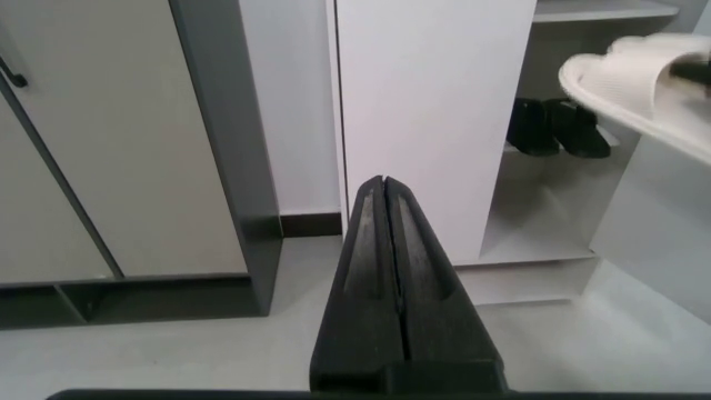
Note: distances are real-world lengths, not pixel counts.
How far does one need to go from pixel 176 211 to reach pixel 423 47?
1.379ft

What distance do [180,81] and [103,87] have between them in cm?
9.5

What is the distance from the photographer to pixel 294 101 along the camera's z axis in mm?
722

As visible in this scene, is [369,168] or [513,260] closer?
[369,168]

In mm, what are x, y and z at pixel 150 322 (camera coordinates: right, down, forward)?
(-393, 227, 725)

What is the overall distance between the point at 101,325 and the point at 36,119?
0.439m

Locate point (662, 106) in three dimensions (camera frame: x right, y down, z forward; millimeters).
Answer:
(253, -82, 294)

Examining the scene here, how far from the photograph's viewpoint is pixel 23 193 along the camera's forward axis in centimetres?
54.0

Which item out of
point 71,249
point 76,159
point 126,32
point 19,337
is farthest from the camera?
point 19,337

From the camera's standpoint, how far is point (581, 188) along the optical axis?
664mm

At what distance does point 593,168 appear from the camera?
62.8 cm

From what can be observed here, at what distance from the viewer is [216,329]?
709 mm

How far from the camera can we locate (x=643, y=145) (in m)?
0.511

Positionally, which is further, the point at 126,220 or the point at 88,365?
the point at 88,365

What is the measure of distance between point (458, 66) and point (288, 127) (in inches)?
15.98

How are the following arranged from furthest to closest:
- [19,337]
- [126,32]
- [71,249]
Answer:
[19,337], [71,249], [126,32]

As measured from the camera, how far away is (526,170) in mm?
796

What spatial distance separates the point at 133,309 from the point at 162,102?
0.476 metres

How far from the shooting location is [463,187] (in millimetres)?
545

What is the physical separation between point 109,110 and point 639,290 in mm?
958

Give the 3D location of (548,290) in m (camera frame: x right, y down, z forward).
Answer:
(0.384, 0.161, 0.710)

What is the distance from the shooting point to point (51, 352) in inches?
27.22

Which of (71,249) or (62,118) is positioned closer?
(62,118)
